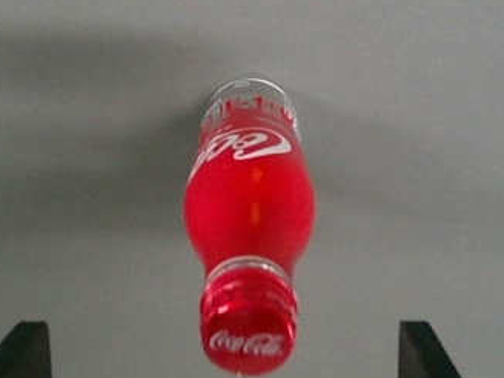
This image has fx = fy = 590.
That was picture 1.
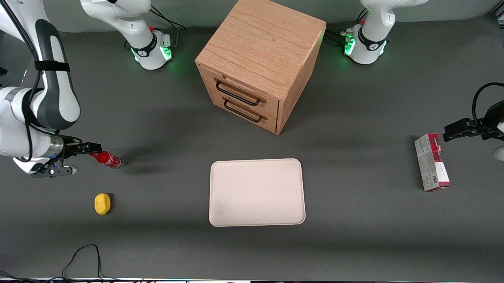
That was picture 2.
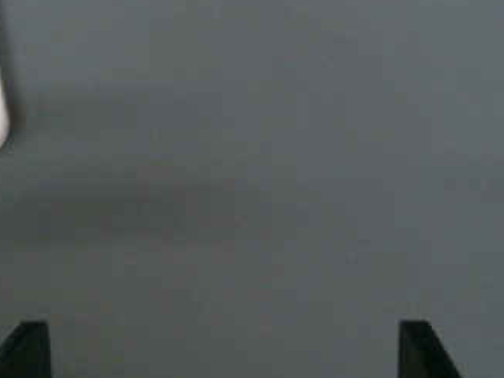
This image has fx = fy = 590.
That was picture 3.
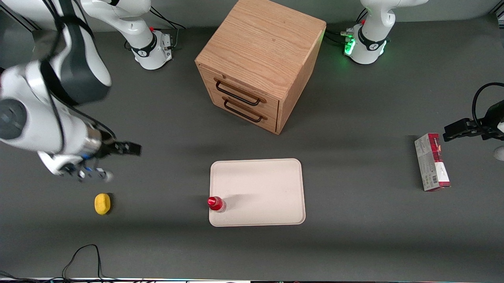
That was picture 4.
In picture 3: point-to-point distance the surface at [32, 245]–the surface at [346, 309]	28 cm
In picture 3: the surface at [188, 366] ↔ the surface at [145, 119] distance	24 cm
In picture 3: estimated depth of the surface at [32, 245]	52 cm
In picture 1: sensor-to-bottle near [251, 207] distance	20 cm
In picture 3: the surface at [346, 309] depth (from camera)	54 cm
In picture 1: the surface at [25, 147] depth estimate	33 cm
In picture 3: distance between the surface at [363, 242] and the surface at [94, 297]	24 cm
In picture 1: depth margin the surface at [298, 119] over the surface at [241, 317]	17 cm
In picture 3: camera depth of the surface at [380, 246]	52 cm
